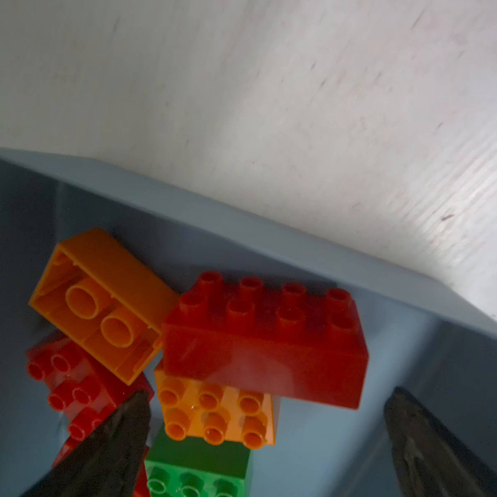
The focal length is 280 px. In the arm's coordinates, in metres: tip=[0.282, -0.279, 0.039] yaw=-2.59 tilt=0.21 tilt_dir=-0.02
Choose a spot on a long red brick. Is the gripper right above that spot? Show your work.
Long red brick: pixel (265, 344)
Where the gripper would land: (270, 402)
Error right in the image ≈ -0.002 m
Error up in the image ≈ 0.022 m
Image right, in the arm's axes = (cos(yaw), sin(yaw)) = (cos(-2.59), sin(-2.59)) = (-0.852, -0.524)
Image up, in the arm's axes = (-sin(yaw), cos(yaw)) = (0.524, -0.852)
Move = error right × image right + error up × image up = -0.002 × (-0.852, -0.524) + 0.022 × (0.524, -0.852) = (0.013, -0.018) m
New position = tip + move = (0.282, -0.279) + (0.013, -0.018) = (0.295, -0.297) m
Distance to move = √(0.013² + (-0.018)²) = 0.022 m
Lined up (within 0.02 m)? 0.022 ≥ 0.02, so no
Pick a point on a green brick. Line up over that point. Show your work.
Green brick: pixel (195, 469)
Where the gripper would land: (270, 402)
Error right in the image ≈ -0.035 m
Error up in the image ≈ -0.050 m
Image right, in the arm's axes = (cos(yaw), sin(yaw)) = (cos(-2.59), sin(-2.59)) = (-0.852, -0.524)
Image up, in the arm's axes = (-sin(yaw), cos(yaw)) = (0.524, -0.852)
Move = error right × image right + error up × image up = -0.035 × (-0.852, -0.524) + (-0.050) × (0.524, -0.852) = (0.004, 0.061) m
New position = tip + move = (0.282, -0.279) + (0.004, 0.061) = (0.286, -0.218) m
Distance to move = √(0.004² + 0.061²) = 0.061 m
Lined up before moving (within 0.02 m)? 0.061 ≥ 0.02, so no
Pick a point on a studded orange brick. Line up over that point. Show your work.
Studded orange brick: pixel (218, 413)
Where the gripper would land: (270, 402)
Error right in the image ≈ -0.023 m
Error up in the image ≈ -0.019 m
Image right, in the arm's axes = (cos(yaw), sin(yaw)) = (cos(-2.59), sin(-2.59)) = (-0.852, -0.524)
Image up, in the arm's axes = (-sin(yaw), cos(yaw)) = (0.524, -0.852)
Move = error right × image right + error up × image up = -0.023 × (-0.852, -0.524) + (-0.019) × (0.524, -0.852) = (0.010, 0.028) m
New position = tip + move = (0.282, -0.279) + (0.010, 0.028) = (0.292, -0.251) m
Distance to move = √(0.010² + 0.028²) = 0.030 m
Lined up before moving (within 0.02 m)? 0.030 ≥ 0.02, so no
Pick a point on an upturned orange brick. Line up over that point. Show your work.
Upturned orange brick: pixel (102, 301)
Where the gripper would land: (270, 402)
Error right in the image ≈ -0.063 m
Error up in the image ≈ 0.027 m
Image right, in the arm's axes = (cos(yaw), sin(yaw)) = (cos(-2.59), sin(-2.59)) = (-0.852, -0.524)
Image up, in the arm's axes = (-sin(yaw), cos(yaw)) = (0.524, -0.852)
Move = error right × image right + error up × image up = -0.063 × (-0.852, -0.524) + 0.027 × (0.524, -0.852) = (0.068, 0.010) m
New position = tip + move = (0.282, -0.279) + (0.068, 0.010) = (0.350, -0.269) m
Distance to move = √(0.068² + 0.010²) = 0.069 m
Lined up before moving (within 0.02 m)? 0.069 ≥ 0.02, so no
